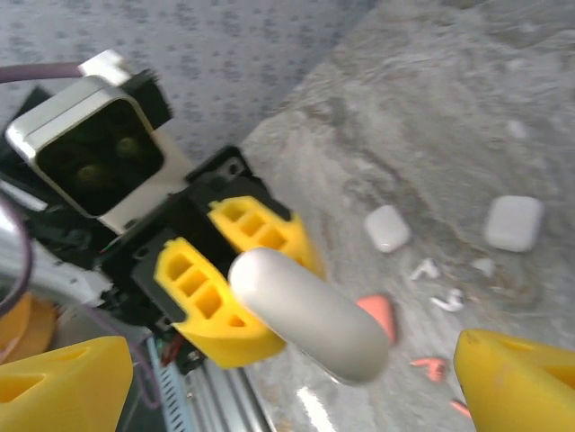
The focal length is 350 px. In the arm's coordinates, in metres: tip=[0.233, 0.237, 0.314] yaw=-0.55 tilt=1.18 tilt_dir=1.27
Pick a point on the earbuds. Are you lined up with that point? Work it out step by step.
Earbuds: pixel (429, 364)
Spot straight below the gripper: (313, 360)
Offset right in the picture: about -0.019 m, ignoring height (the point only appears right of the landing spot because of the viewpoint)
Offset up in the picture: about 0.065 m
Picture right, in the arm's axes = (cos(yaw), sin(yaw)) = (cos(-0.55), sin(-0.55)) = (0.853, -0.523)
Picture up, in the arm's axes = (-sin(yaw), cos(yaw)) = (0.523, 0.853)
Move = offset right * picture right + offset up * picture up = -0.019 * (0.853, -0.523) + 0.065 * (0.523, 0.853) = (0.018, 0.065) m
Goal = tip + move = (0.233, 0.237) + (0.018, 0.065) = (0.251, 0.302) m
Length of the move = sqrt(0.018^2 + 0.065^2) = 0.067 m
Lined up (within 0.02 m)? 0.067 >= 0.02, so no
